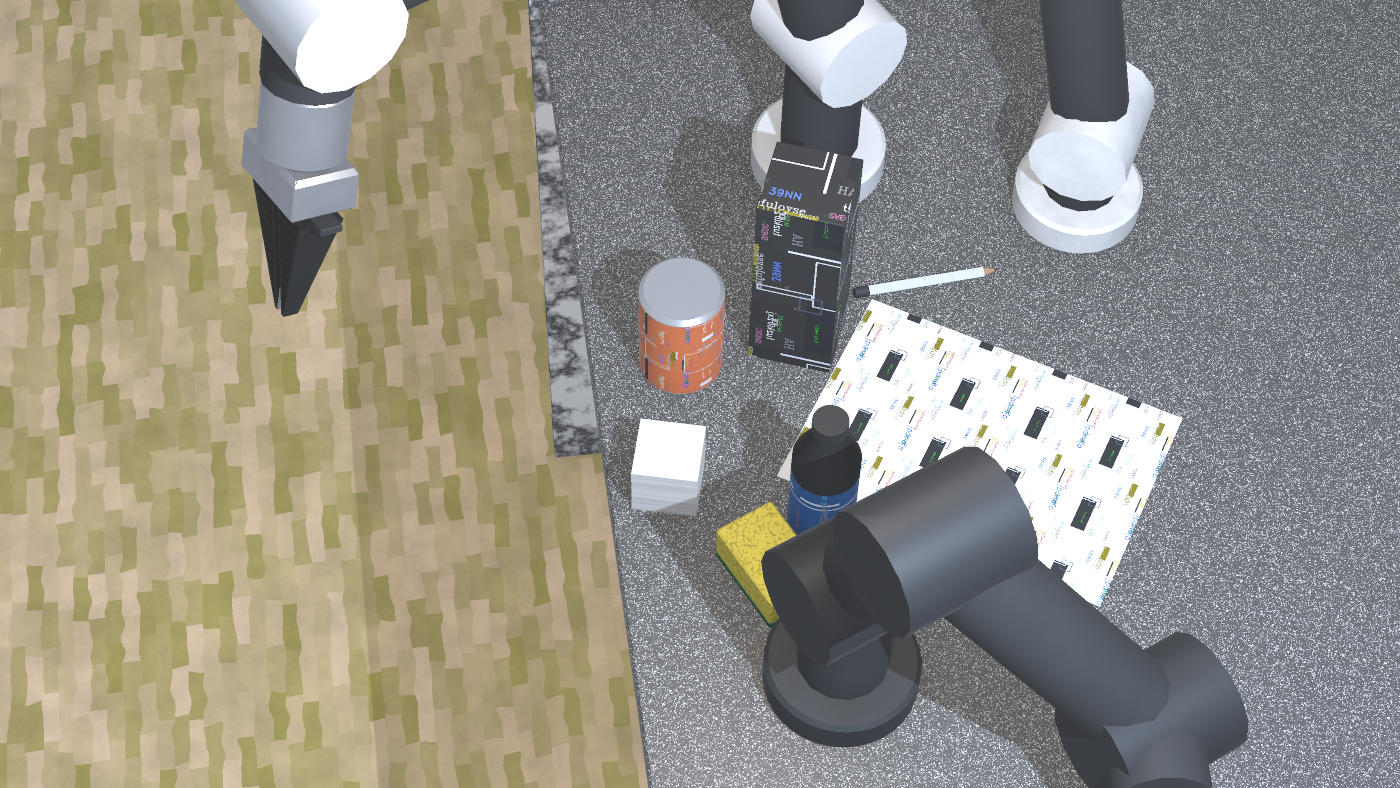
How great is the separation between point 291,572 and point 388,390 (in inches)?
11.22

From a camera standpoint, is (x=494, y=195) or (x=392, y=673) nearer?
(x=392, y=673)

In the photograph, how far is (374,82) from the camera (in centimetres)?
353.8

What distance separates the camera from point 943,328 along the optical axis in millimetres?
2301

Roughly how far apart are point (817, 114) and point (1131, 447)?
407mm

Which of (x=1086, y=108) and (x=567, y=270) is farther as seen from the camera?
(x=567, y=270)

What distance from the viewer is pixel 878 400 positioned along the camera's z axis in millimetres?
2257

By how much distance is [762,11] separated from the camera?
7.354 ft

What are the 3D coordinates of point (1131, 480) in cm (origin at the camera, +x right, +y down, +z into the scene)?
(37.3, 7.5, 221.4)

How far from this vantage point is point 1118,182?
2.260 m

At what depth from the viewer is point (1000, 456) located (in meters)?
2.226

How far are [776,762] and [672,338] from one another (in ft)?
1.231

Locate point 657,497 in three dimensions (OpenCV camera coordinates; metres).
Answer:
(-0.036, 0.088, 2.169)

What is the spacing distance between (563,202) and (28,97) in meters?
1.085

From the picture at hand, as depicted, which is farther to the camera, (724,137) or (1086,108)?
(724,137)

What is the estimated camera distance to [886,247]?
2.352 meters

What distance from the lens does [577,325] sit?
297.1 centimetres
